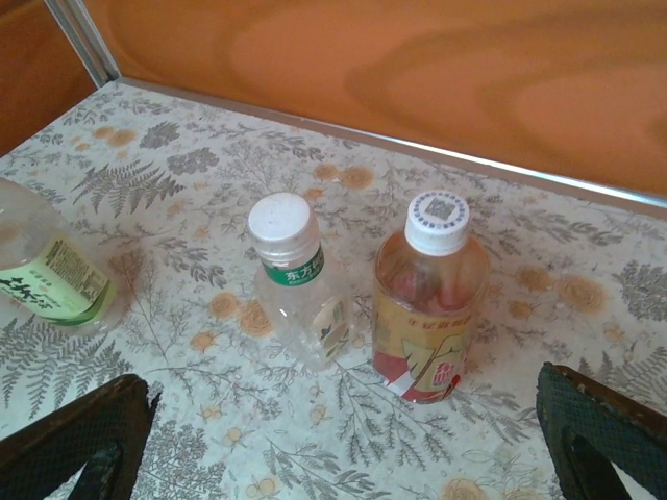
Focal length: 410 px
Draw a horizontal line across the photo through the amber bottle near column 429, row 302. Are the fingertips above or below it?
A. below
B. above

A

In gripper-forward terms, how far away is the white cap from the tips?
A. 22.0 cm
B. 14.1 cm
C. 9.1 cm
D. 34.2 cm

B

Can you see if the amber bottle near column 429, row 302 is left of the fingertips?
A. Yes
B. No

B

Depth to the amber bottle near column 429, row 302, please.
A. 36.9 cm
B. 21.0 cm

B

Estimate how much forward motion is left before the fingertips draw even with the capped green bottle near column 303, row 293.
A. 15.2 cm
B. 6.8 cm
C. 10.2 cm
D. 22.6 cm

A

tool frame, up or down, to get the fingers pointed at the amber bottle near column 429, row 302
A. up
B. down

B

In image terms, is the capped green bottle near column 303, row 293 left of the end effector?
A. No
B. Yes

B

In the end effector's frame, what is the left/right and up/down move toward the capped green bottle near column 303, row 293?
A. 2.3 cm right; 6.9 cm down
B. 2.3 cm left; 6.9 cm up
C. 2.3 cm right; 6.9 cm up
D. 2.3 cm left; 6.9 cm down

D

